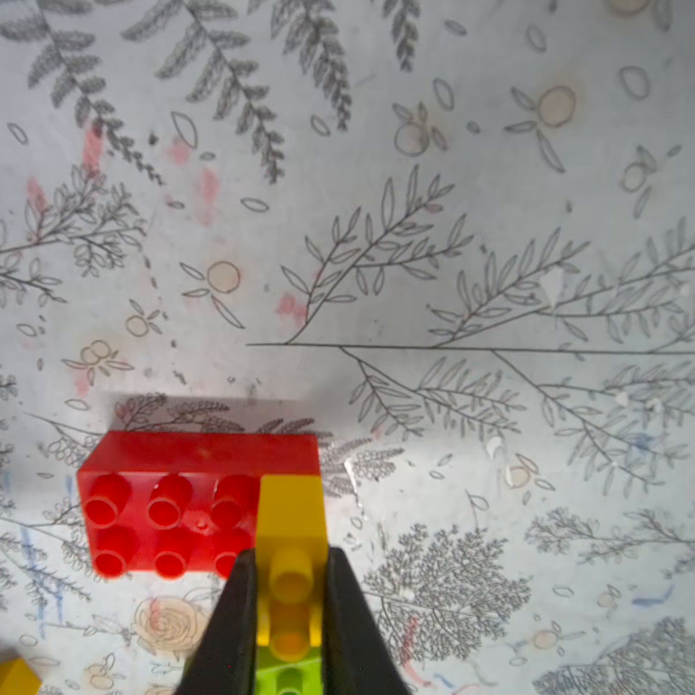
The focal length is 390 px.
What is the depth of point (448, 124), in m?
0.092
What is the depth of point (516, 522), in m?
0.129
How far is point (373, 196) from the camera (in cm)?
9.7
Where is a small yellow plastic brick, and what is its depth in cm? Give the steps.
Location: (293, 548)
Edges: (257, 568), (324, 568)
Apparent size = 324 − 257 = 67 px
Real size ≈ 1.4 cm
Distance from the camera = focal length × real size ÷ apparent size = 390 × 1.4 ÷ 67 = 8.1 cm
